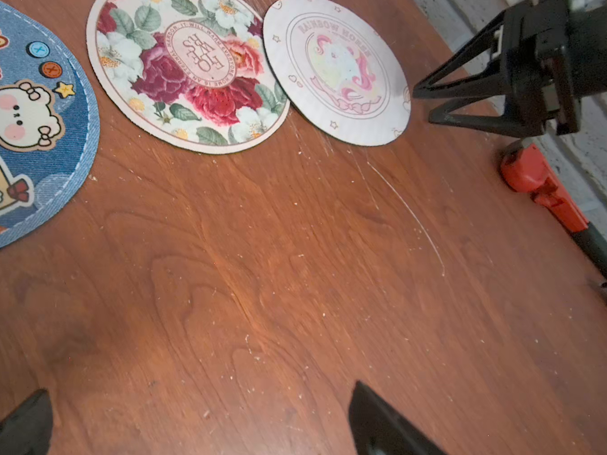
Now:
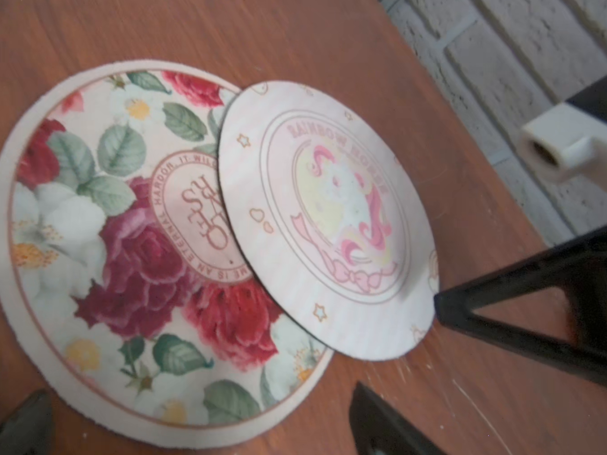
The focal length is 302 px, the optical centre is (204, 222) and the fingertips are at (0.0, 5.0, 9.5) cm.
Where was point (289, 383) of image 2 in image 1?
[246, 136]
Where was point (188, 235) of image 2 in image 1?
[187, 62]
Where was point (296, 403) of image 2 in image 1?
[249, 145]
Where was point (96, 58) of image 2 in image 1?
out of view
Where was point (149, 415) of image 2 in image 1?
[169, 132]
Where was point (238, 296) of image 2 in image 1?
[216, 94]
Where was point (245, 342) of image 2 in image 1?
[220, 114]
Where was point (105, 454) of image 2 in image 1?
[149, 144]
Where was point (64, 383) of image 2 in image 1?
[128, 113]
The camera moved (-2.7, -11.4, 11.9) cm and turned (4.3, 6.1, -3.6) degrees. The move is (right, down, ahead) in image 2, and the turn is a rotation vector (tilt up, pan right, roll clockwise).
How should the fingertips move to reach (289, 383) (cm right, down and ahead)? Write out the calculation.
Match in image 1: (246, 136)
Lens distortion: small, but non-square pixels can throw off triangulation
Depth ≈ 13.7 cm
Right of the camera ≈ 3.9 cm
Down from the camera ≈ 6.8 cm
From the fingertips = (right, down, depth) - fingertips = (3.9, 6.8, 13.7) - (0.0, 5.0, 9.5) = (3.9, 1.8, 4.2) cm
Between the fingers? no
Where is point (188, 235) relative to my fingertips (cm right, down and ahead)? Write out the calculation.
Match in image 1: (187, 62)
Lens distortion: small, but non-square pixels can throw off triangulation
Depth ≈ 14.2 cm
Right of the camera = (x - centre x) × depth / focal length = (188 - 204) × 14.2 / 302 = -0.8 cm
Down from the camera = (y - centre y) × depth / focal length = (235 - 222) × 14.2 / 302 = 0.6 cm
From the fingertips = (right, down, depth) - fingertips = (-0.8, 0.6, 14.2) - (0.0, 5.0, 9.5) = (-0.8, -4.4, 4.7) cm
Between the fingers? no
